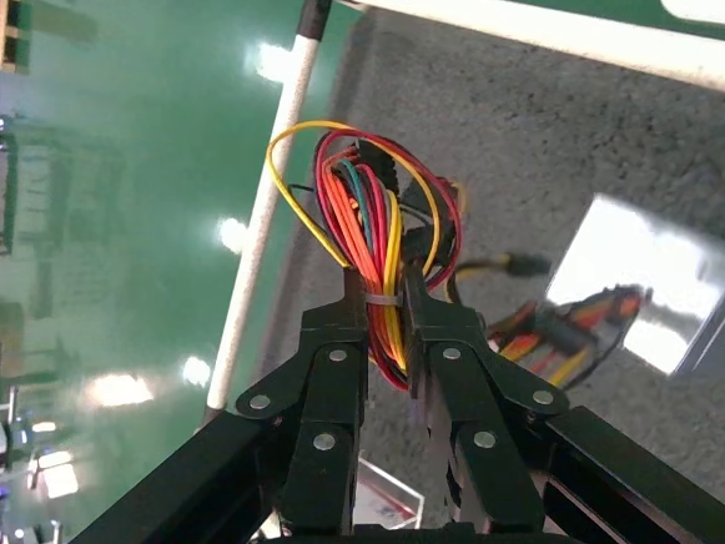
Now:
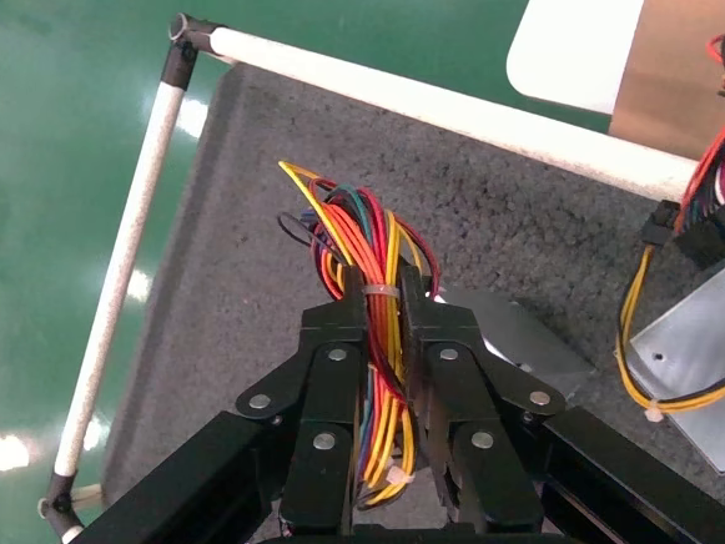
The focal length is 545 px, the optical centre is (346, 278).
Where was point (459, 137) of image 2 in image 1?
[621, 72]
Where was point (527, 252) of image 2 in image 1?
[698, 192]
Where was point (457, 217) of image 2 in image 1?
[616, 157]
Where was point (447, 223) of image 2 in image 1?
[604, 164]
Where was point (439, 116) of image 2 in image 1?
[610, 51]
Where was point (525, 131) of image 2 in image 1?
[716, 62]
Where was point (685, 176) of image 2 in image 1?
out of view
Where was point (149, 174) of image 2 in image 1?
[287, 127]
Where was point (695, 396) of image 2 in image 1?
out of view
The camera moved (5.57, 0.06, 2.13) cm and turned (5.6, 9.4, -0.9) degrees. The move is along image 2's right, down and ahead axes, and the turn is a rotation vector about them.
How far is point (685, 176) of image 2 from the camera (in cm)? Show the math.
Same point in image 1: out of view, so can't triangulate
Depth ≈ 30.6 cm
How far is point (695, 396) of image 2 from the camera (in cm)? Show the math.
Same point in image 1: out of view, so can't triangulate
Depth ≈ 20.3 cm
